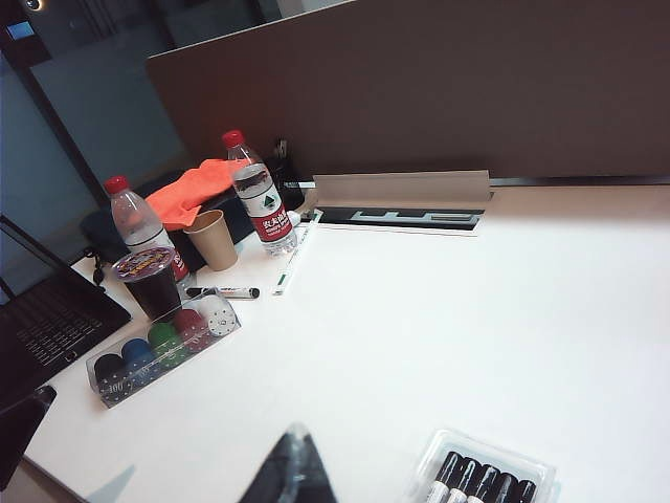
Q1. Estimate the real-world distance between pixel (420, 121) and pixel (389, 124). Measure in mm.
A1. 60 millimeters

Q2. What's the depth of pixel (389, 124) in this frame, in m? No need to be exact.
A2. 0.84 meters

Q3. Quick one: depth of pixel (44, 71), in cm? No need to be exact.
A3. 264 centimeters

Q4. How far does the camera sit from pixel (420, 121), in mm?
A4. 809 millimeters

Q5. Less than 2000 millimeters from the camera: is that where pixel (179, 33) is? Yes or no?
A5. no

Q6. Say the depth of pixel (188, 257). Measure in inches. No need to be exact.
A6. 34 inches

